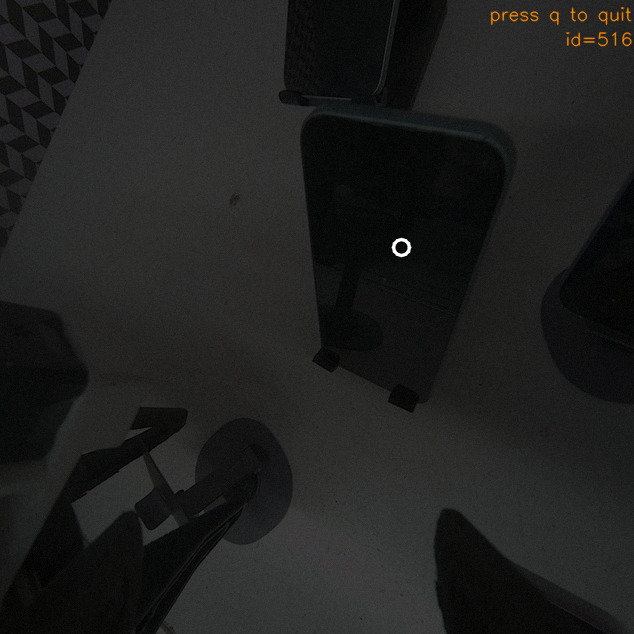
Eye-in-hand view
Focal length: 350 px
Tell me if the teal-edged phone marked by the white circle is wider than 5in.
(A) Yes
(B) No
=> B
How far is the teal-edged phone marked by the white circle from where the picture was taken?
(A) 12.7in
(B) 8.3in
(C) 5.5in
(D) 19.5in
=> C
